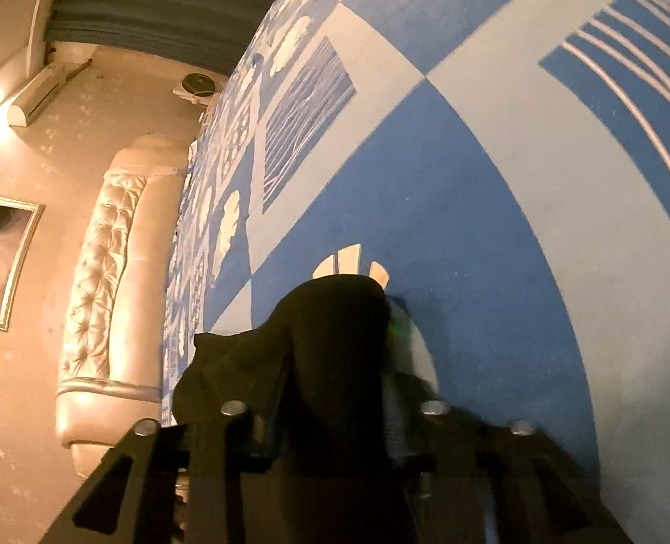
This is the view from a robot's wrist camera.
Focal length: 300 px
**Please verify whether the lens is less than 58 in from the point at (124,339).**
Yes

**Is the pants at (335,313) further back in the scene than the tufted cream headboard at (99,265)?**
No

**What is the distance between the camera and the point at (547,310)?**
2.8 in

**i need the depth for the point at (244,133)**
18.3 in

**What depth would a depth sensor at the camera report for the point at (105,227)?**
50.6 in

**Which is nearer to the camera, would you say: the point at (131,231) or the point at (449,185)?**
The point at (449,185)

